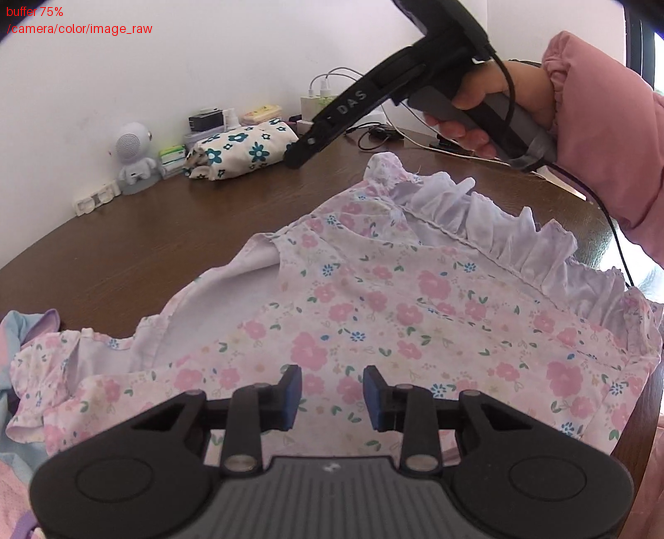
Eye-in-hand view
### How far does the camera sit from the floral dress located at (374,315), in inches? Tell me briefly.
Roughly 8.4 in from the viewpoint.

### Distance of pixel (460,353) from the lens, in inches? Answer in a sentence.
That's 7.4 in.

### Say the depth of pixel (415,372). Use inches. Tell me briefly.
About 7.1 in.

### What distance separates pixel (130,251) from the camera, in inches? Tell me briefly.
12.2 in from the camera.

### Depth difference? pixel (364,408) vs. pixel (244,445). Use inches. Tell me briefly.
About 3.9 in further away.

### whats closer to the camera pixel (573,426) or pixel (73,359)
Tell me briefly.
Closer: pixel (573,426)

